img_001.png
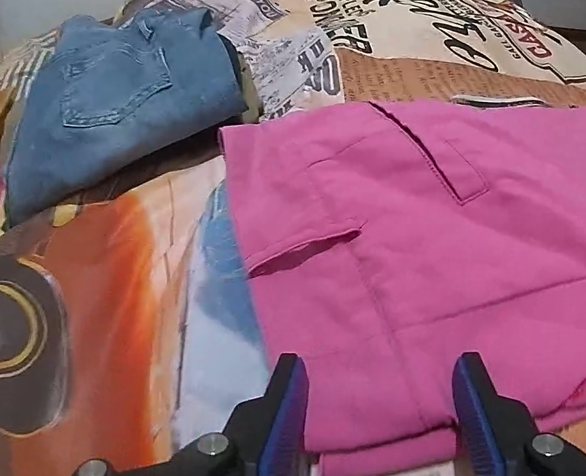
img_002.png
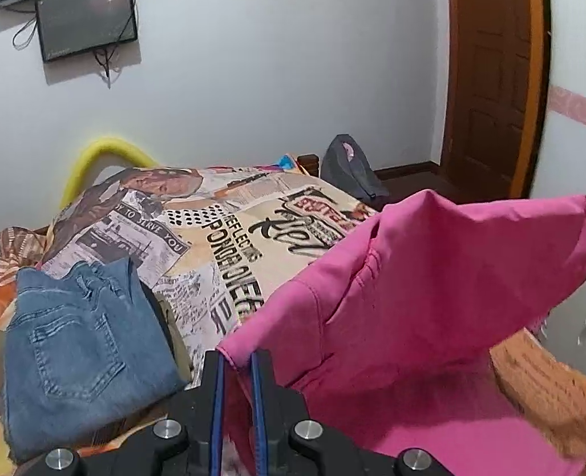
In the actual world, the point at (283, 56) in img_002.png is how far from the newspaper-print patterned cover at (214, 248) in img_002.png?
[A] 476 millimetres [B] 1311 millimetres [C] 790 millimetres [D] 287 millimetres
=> B
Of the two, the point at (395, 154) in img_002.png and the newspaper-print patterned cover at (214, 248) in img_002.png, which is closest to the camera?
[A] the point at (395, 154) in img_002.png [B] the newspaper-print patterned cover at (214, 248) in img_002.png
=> B
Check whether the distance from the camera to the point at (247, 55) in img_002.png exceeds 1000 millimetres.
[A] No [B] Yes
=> B
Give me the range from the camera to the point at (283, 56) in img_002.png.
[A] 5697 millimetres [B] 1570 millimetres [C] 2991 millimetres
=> B
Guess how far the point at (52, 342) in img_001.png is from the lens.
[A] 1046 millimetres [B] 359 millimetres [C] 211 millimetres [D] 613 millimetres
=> C
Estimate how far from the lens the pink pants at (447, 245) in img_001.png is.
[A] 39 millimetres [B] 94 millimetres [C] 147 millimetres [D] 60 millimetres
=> C
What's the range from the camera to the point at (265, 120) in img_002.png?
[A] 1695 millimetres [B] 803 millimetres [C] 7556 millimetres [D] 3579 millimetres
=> A
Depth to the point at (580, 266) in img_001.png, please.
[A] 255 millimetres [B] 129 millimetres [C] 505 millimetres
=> B
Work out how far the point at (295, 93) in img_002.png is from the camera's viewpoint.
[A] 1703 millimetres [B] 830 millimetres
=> A
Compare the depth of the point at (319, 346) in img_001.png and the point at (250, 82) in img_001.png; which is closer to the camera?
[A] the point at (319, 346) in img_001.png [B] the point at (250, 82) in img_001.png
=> A
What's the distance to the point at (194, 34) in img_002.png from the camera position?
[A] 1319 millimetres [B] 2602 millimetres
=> A
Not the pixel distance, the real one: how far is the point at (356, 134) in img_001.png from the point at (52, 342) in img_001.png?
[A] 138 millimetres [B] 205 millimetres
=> B
